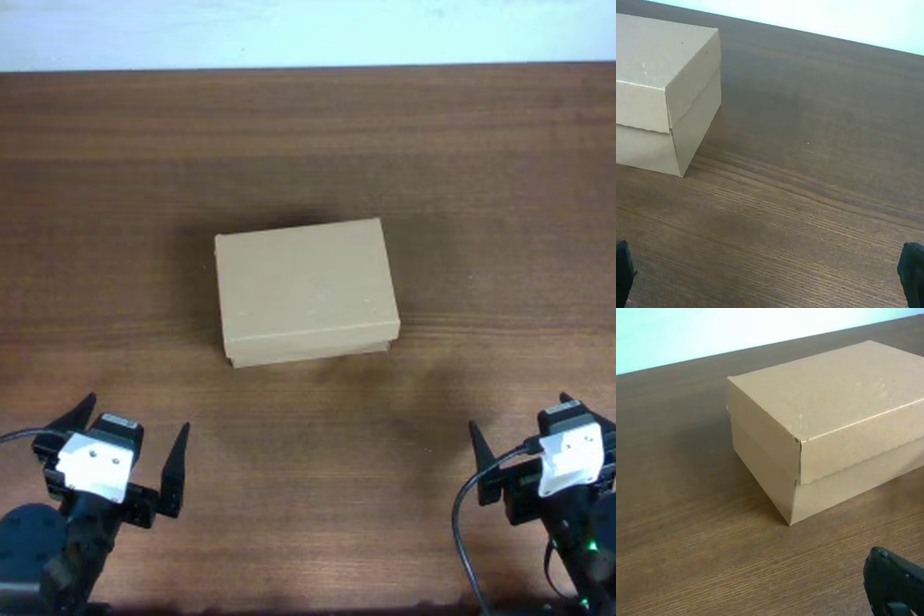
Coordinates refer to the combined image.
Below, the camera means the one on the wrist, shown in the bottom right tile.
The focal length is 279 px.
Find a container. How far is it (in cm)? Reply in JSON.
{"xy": [851, 420], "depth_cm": 21.4}
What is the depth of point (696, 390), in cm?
49.1
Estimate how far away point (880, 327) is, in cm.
65.5
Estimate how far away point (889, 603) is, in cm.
8.3
